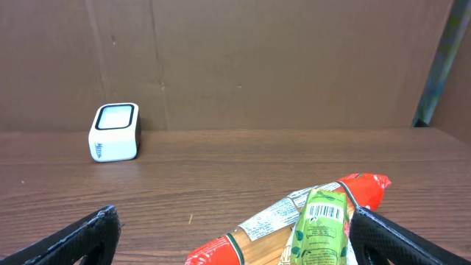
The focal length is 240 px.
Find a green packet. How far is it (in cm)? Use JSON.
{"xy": [321, 228], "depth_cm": 22.0}
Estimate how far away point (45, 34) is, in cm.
55.0
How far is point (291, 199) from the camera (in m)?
0.306
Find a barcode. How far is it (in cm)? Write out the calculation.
Location: (321, 210)
Opposite edges: (308, 210), (343, 213)
Size in pixels = sqrt((343 - 308)**2 + (213 - 210)**2) = 35 px
Physical size ~ 3.3 cm
Depth = focal length * physical size / size in pixels = 240 * 3.3 / 35 = 22.6 cm
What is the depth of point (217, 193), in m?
0.402
